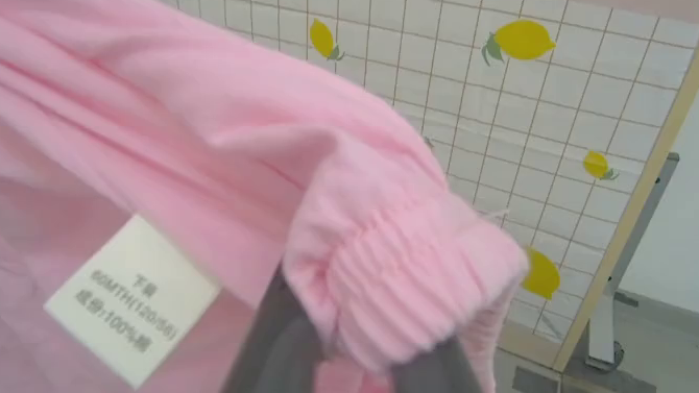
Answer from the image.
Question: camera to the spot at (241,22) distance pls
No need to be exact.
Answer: 0.74 metres

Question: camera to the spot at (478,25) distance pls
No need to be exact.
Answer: 0.60 metres

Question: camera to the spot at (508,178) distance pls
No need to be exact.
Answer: 0.70 metres

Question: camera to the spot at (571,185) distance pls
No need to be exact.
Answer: 0.66 metres

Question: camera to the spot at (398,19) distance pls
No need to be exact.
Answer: 0.64 metres

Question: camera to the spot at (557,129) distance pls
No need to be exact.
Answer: 0.63 metres

